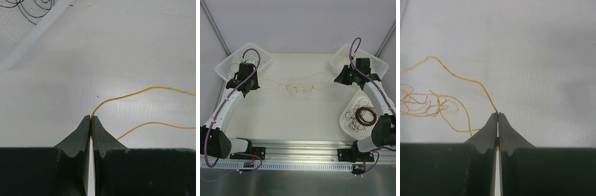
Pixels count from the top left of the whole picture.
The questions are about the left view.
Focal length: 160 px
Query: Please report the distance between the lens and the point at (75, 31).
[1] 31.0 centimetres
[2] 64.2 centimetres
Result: [1]
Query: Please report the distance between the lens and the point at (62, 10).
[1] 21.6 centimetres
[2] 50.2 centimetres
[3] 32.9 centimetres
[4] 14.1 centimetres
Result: [1]
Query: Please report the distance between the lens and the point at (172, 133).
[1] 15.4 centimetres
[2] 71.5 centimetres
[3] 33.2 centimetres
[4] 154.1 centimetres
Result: [3]
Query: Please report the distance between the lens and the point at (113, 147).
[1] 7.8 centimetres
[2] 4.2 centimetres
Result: [1]
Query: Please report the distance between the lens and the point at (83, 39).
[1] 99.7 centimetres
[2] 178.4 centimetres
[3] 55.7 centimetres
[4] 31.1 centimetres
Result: [4]
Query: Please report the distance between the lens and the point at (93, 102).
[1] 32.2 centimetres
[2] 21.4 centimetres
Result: [1]
